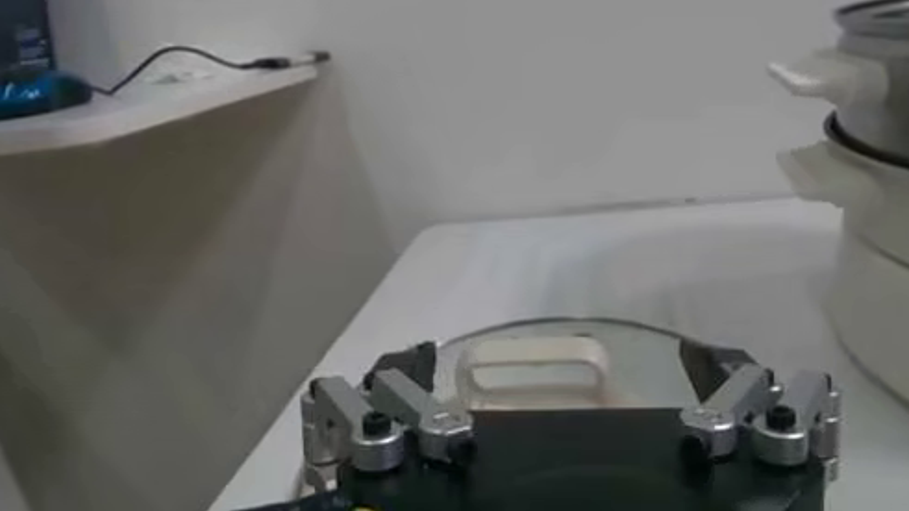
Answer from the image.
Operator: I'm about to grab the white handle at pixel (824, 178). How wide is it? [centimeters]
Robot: It's about 2.7 centimetres across.
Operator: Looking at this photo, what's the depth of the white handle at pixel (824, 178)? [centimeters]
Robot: Roughly 35.1 centimetres.
